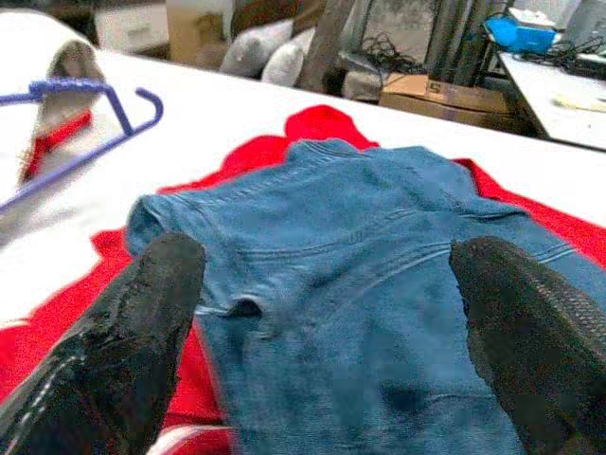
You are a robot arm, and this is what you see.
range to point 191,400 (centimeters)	18.8
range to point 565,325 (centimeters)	6.2
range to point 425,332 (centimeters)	20.4
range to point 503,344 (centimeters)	7.6
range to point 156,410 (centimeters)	6.9
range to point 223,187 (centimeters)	32.6
